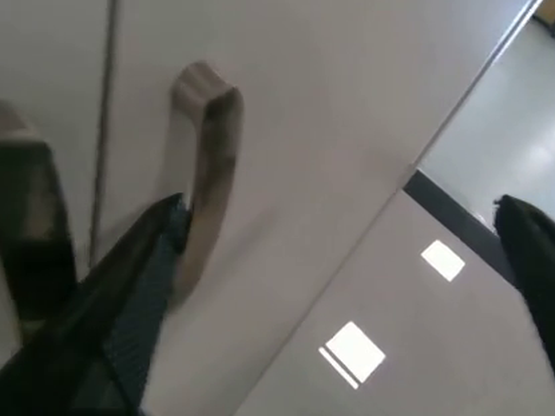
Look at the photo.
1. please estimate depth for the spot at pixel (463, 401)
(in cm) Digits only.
114
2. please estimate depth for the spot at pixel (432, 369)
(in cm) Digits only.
118
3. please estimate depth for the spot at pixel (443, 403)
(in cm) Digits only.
111
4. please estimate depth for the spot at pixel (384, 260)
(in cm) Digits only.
142
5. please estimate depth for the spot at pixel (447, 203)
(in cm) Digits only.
178
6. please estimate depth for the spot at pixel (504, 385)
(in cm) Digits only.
123
